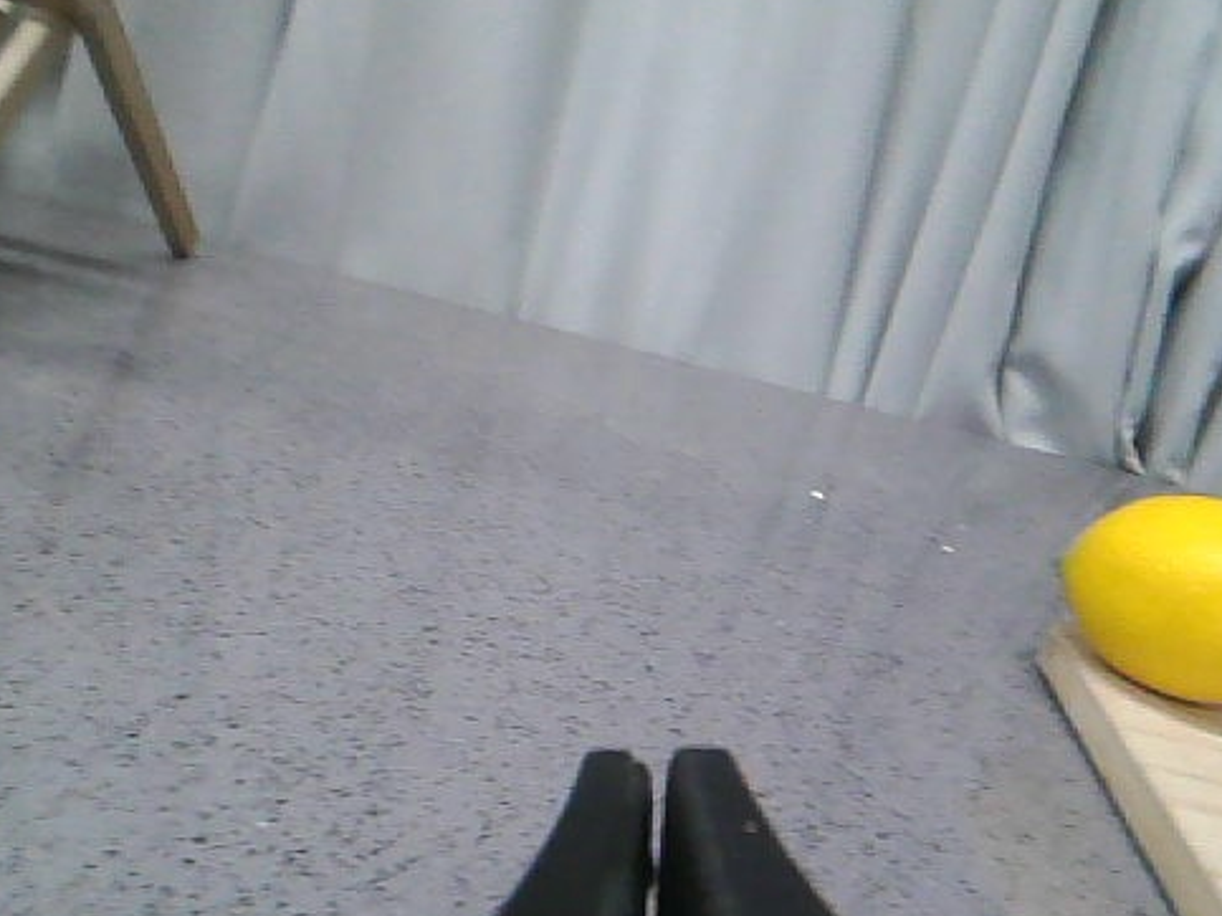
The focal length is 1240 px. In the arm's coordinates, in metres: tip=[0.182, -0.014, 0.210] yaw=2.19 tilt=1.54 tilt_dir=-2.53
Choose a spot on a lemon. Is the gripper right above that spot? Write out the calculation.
Lemon: pixel (1210, 595)
Spot straight below the gripper: below the picture
Error right in the picture: about 0.189 m
Error up in the picture: about 0.241 m
Picture right, in the arm's axes = (cos(yaw), sin(yaw)) = (cos(2.19), sin(2.19)) = (-0.580, 0.814)
Picture up, in the arm's axes = (-sin(yaw), cos(yaw)) = (-0.814, -0.580)
Move = error right * picture right + error up * picture up = 0.189 * (-0.580, 0.814) + 0.241 * (-0.814, -0.580) = (-0.306, 0.014) m
Goal = tip + move = (0.182, -0.014) + (-0.306, 0.014) = (-0.124, 0.000) m
Distance to move = sqrt((-0.306)^2 + 0.014^2) = 0.306 m
Lined up (within 0.02 m)? 0.306 >= 0.02, so no
